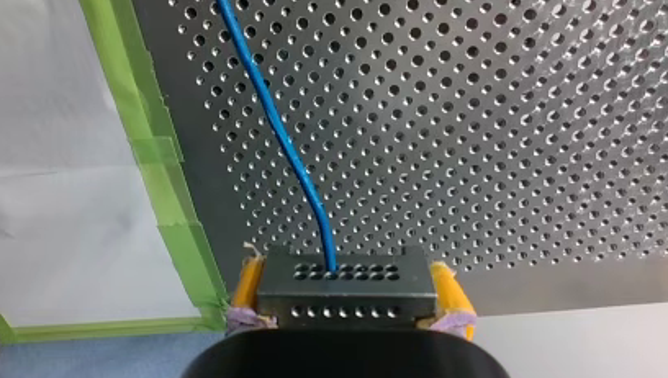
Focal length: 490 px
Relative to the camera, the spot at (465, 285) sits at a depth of 49.0 cm.
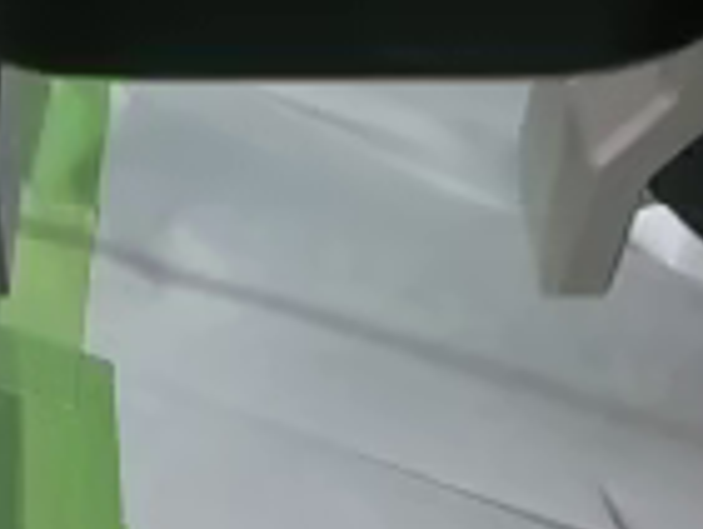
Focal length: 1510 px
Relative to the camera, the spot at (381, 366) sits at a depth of 51.9 cm.
